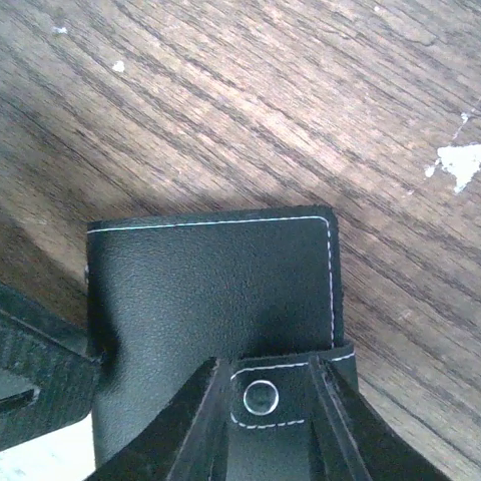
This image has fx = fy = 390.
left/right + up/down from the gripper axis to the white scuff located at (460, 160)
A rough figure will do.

It's 6 cm to the right and 4 cm up in the gripper's frame.

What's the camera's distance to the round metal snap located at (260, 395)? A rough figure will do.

About 10 cm.

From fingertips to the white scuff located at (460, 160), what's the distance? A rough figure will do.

It's 10 cm.

